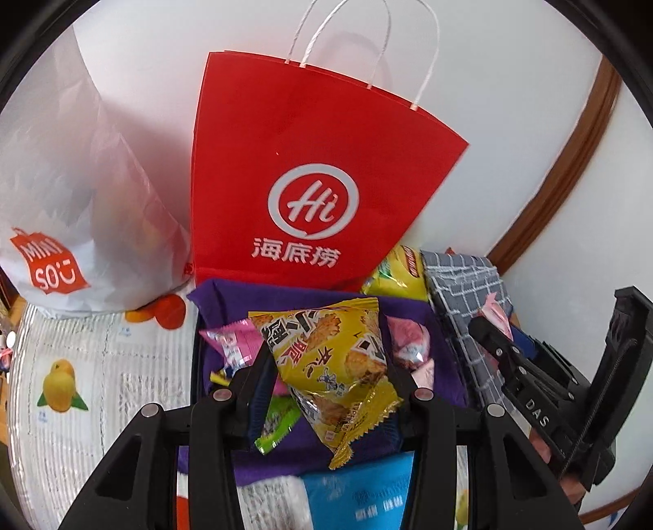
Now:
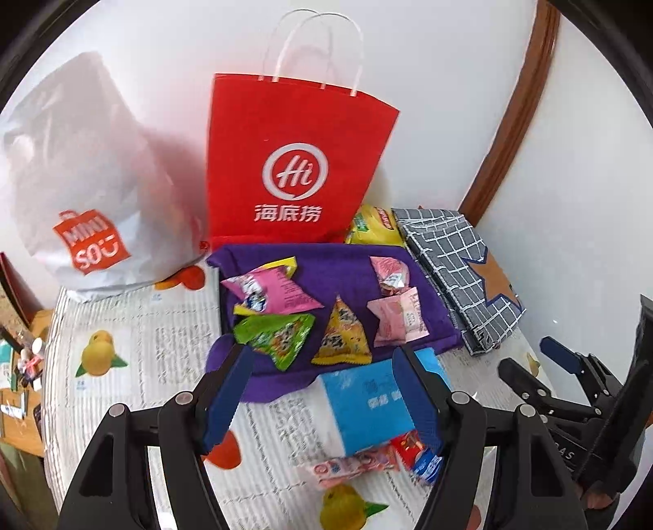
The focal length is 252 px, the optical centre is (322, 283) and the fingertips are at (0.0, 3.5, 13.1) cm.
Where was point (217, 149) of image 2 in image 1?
[207, 158]
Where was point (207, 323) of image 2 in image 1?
[179, 378]
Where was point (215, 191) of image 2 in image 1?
[201, 211]
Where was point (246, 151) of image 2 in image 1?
[248, 165]
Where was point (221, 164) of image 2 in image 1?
[211, 179]
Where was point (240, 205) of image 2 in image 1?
[233, 234]
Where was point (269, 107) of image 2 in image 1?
[287, 106]
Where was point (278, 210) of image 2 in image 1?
[283, 248]
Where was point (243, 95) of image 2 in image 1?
[252, 83]
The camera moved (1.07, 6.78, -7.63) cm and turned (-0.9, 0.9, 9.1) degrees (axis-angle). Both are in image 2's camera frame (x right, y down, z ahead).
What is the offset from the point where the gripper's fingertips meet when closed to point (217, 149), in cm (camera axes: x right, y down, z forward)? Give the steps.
In image 1: (207, 158)
Lens distortion: large, but it has little effect on this depth
Without the rotation = (207, 158) rotated by (0.9, -0.9, -9.1) degrees = (182, 172)
Parallax in x = 182 - 217 = -35 px
Pixels from centre = 182 - 322 = -140 px
Depth = (focal length · move right - pixels from centre · move ahead) / parallax = (252 · 1.07 - (-140) · (-7.63)) / (-35) = (269.64 - 1068.2) / (-35) = -798.56 / (-35) = 22.8 cm
Right of the camera ≈ -11.4 cm
Down from the camera ≈ -14.6 cm
Offset = (right, down, depth) - fingertips = (-11.4, -14.6, 22.8) - (0.0, 3.5, 13.1) = (-11.4, -18.1, 9.7) cm
Would closing now pinch that exact spot? no
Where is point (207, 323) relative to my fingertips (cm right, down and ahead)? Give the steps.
In image 1: (179, 378)
Lens distortion: too large to triangulate
Depth by eye ≈ 29.6 cm
Right of the camera ≈ -14.7 cm
Down from the camera ≈ 5.2 cm
Offset = (right, down, depth) - fingertips = (-14.7, 5.2, 29.6) - (0.0, 3.5, 13.1) = (-14.7, 1.7, 16.5) cm
Would closing now pinch that exact spot? no
